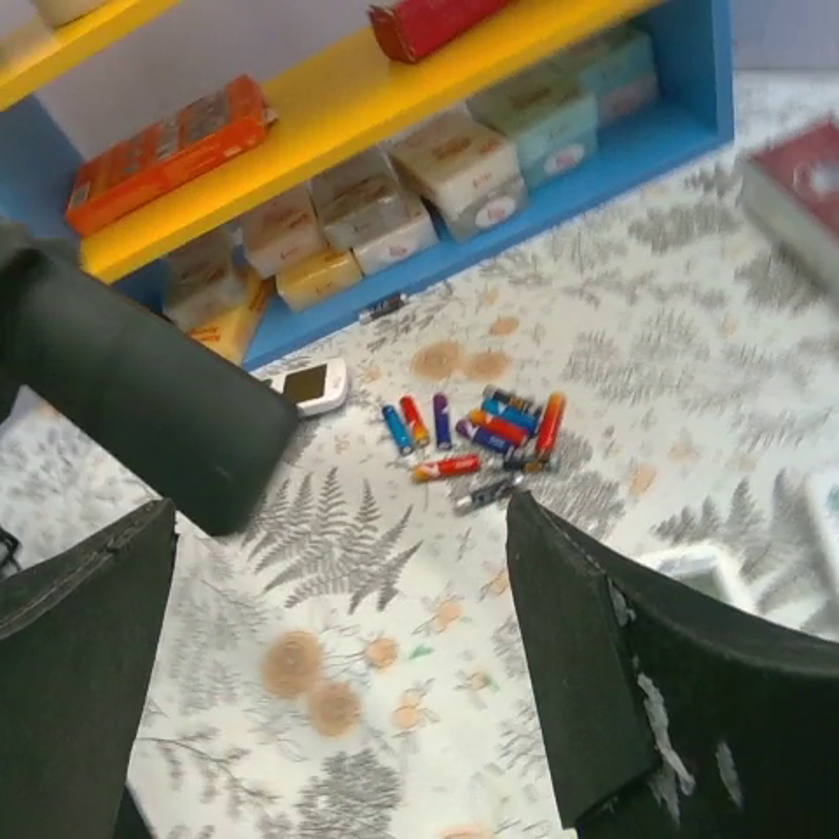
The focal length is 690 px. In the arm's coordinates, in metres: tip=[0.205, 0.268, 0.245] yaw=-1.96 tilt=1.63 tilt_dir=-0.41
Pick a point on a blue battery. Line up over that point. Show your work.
Blue battery: at (399, 429)
Spot straight below the gripper: (553, 800)
Offset right in the image ≈ -0.056 m
Offset up in the image ≈ 0.235 m
Image right, in the arm's axes = (cos(yaw), sin(yaw)) = (cos(-1.96), sin(-1.96)) = (-0.379, -0.925)
Image up, in the arm's axes = (-sin(yaw), cos(yaw)) = (0.925, -0.379)
Move = offset right × image right + offset up × image up = -0.056 × (-0.379, -0.925) + 0.235 × (0.925, -0.379) = (0.239, -0.037) m
Goal = tip + move = (0.205, 0.268) + (0.239, -0.037) = (0.444, 0.231) m
Distance to move = √(0.239² + (-0.037)²) = 0.242 m
Lined up before moving (within 0.02 m)? 0.242 ≥ 0.02, so no
